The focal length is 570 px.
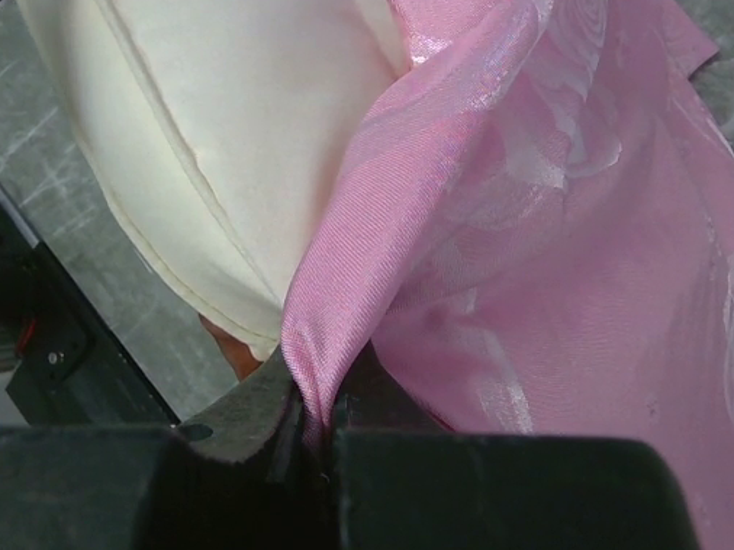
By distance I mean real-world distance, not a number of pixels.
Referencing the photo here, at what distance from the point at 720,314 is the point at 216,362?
13.50 inches

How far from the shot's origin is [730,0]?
325 mm

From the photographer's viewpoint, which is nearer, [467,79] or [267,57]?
[467,79]

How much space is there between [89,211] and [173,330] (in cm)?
14.3

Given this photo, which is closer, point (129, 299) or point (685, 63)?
point (685, 63)

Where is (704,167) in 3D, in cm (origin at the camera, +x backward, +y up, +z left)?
(-31.0, 5.8, -18.3)

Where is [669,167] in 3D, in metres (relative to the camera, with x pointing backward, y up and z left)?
(-0.287, 0.054, -0.152)

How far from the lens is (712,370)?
0.956 feet

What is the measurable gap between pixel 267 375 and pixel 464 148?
0.063 meters

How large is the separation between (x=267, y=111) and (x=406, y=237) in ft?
0.189

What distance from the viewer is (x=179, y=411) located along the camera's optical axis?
1.529ft

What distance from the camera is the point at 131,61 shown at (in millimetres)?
144

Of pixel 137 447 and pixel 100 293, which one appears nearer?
pixel 137 447

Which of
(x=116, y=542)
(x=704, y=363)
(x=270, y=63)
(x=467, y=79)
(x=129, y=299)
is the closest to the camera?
(x=116, y=542)

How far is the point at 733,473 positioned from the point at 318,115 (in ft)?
0.918

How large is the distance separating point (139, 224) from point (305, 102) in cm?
5.7

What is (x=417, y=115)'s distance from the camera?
0.124 meters

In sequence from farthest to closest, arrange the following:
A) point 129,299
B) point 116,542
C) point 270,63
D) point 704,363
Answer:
point 129,299 > point 704,363 > point 270,63 > point 116,542

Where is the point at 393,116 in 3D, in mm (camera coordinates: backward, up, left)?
(-126, 35, -6)

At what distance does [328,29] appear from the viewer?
159 mm

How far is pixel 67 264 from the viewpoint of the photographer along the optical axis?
516 millimetres

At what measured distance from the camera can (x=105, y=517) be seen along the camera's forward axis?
0.101 feet

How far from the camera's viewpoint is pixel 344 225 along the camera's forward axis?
0.113 meters
